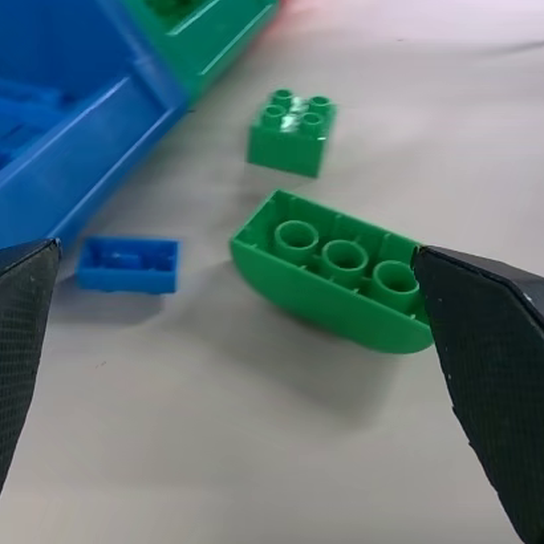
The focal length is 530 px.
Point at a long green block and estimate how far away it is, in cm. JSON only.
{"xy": [335, 285], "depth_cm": 14.8}
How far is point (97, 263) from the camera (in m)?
0.17
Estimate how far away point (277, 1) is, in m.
0.29
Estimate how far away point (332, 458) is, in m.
0.13
